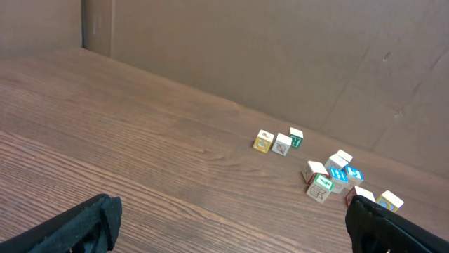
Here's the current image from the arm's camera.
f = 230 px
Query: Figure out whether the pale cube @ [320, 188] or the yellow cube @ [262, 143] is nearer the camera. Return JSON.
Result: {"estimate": "pale cube"}
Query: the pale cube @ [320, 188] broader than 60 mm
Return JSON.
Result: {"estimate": false}
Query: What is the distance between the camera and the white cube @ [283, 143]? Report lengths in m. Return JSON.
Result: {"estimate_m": 0.455}
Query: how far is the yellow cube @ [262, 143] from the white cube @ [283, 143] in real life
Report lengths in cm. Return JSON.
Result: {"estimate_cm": 4.2}
